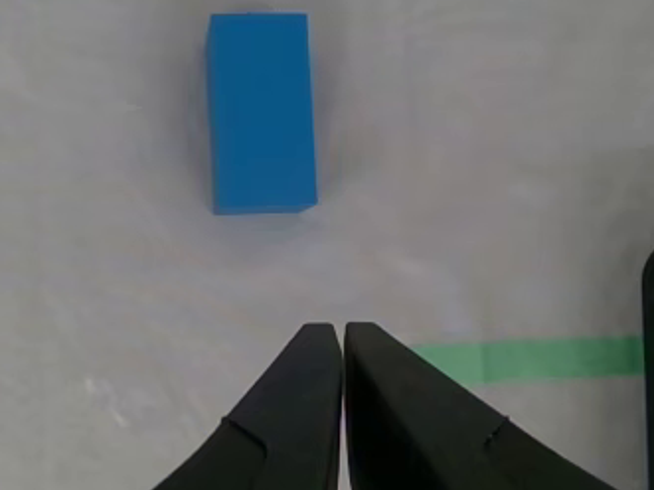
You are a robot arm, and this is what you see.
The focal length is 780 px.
1. how wide would u say the block at (257, 52) is
(in cm)
about 4.0 cm
2. What size is the block at (257, 52) along its longest edge? (in cm)
about 7.9 cm
3. How far off is the tape strip at (577, 358) from whoever took this picture? (in cm)
about 36.4 cm
4. Quick check: how far is the tape strip at (577, 358) from the block at (257, 52)? (in cm)
about 20.6 cm
